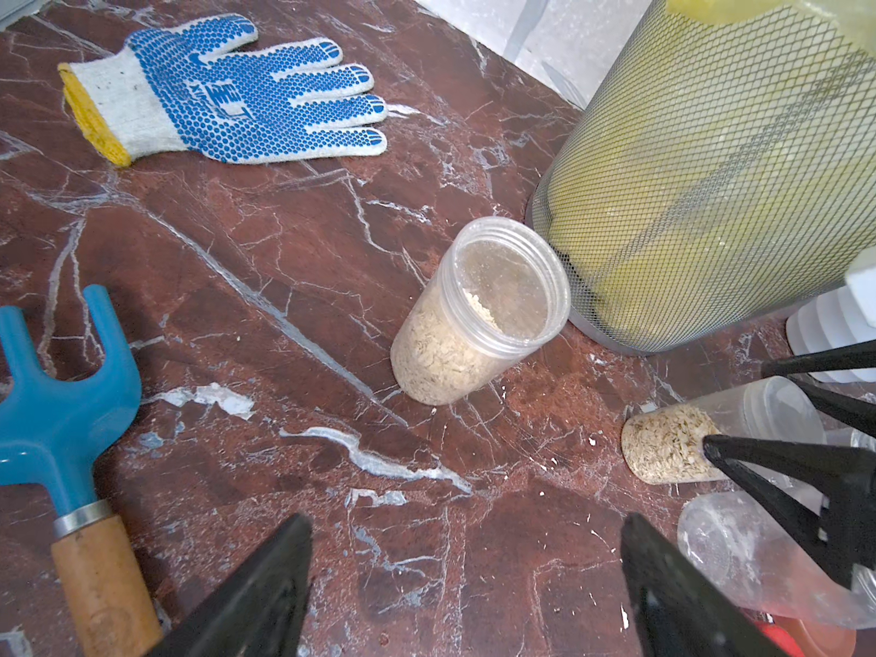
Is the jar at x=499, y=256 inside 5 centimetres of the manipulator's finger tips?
no
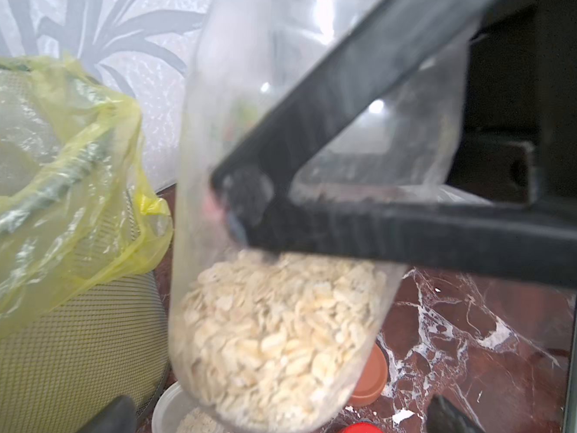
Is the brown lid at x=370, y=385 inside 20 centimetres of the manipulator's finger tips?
no
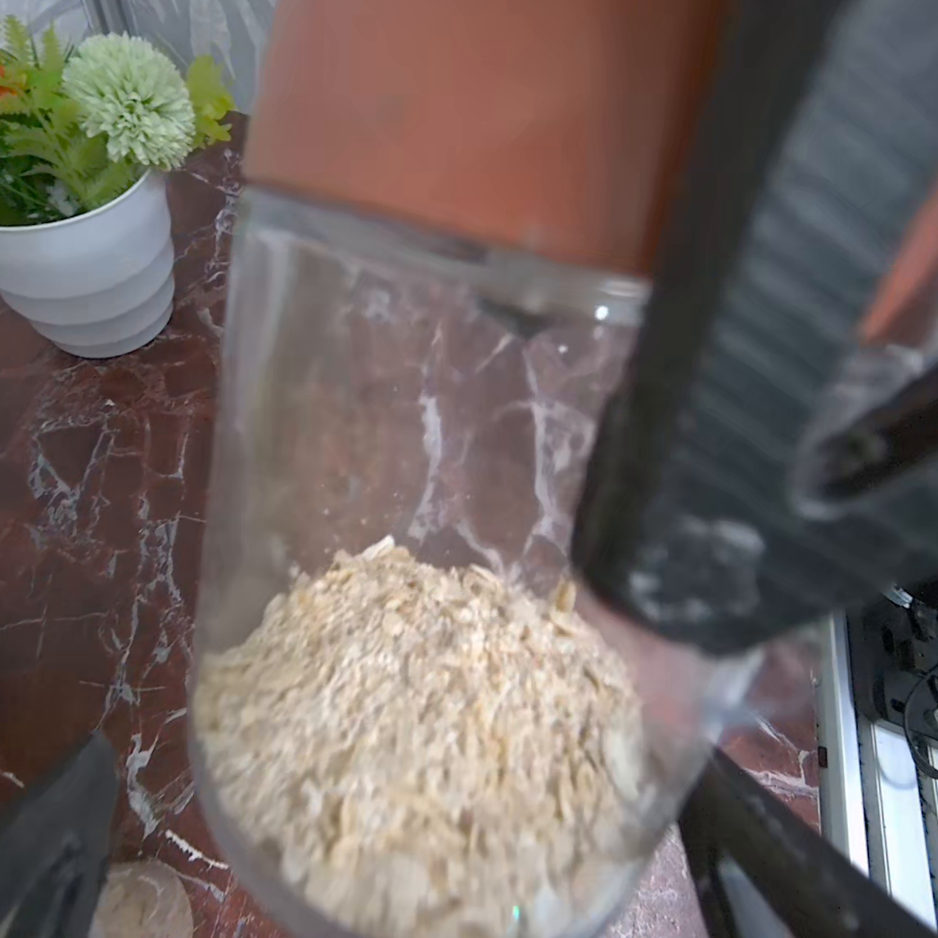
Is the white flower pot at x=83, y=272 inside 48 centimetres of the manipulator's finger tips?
yes
